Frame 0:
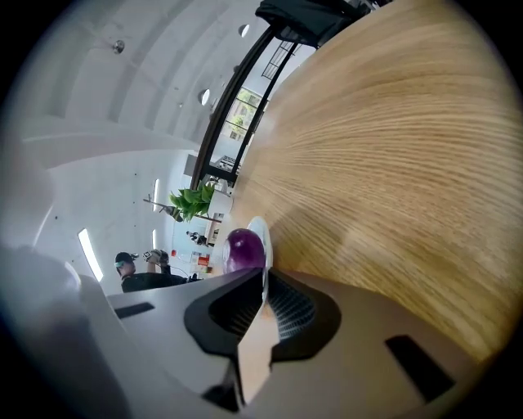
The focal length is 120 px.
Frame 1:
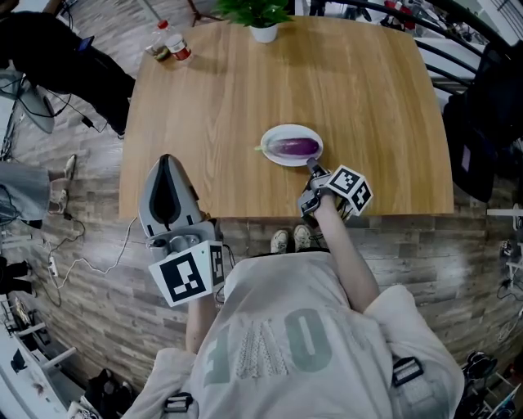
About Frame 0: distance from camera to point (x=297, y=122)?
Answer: 19.9 cm
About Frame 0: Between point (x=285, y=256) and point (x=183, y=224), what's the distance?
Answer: 647.7 cm
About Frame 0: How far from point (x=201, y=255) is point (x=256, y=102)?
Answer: 758.1 cm
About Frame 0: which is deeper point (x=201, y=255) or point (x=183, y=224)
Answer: point (x=183, y=224)
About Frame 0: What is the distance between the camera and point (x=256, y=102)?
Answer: 538.4 cm
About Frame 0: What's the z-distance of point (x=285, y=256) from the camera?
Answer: 13.9 cm
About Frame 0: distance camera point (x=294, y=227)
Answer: 13.8 cm
